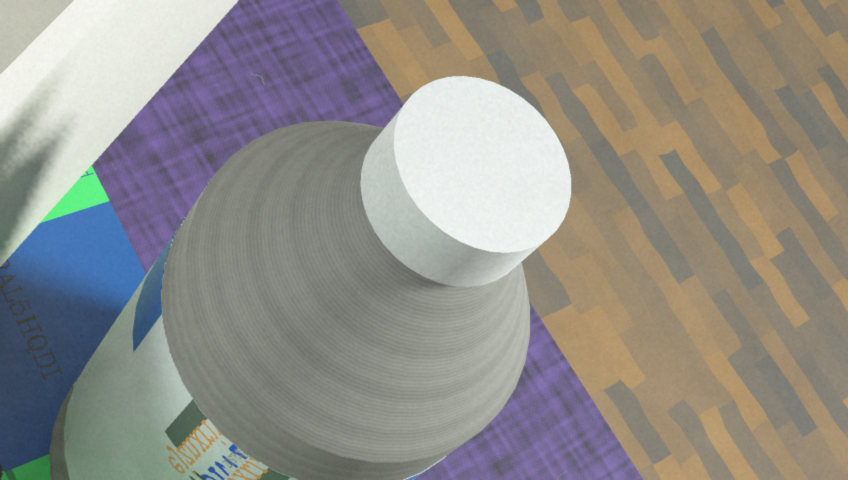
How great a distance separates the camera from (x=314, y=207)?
245 millimetres

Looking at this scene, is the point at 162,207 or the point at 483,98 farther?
the point at 162,207

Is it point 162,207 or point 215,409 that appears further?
point 162,207

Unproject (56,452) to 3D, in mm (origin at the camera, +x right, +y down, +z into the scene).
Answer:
(-81, 47, 337)

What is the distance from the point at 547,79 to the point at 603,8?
4.32 inches

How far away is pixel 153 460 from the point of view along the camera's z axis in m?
0.287

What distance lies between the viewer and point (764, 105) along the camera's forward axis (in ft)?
4.589

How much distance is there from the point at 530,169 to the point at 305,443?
0.060m

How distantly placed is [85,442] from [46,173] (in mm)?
57

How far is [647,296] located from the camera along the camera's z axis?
124.6cm

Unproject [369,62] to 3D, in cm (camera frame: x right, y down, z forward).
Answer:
(-1.5, -5.0, 43.0)

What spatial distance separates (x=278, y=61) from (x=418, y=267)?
0.195m

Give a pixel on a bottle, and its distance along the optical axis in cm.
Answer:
[330, 302], 24.2 cm

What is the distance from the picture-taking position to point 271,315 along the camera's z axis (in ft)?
0.809

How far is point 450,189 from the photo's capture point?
0.745 ft

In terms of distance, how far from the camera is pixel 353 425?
0.251 metres

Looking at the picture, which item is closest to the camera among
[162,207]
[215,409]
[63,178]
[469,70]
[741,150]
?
[215,409]

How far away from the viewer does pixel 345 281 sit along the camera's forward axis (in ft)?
0.790
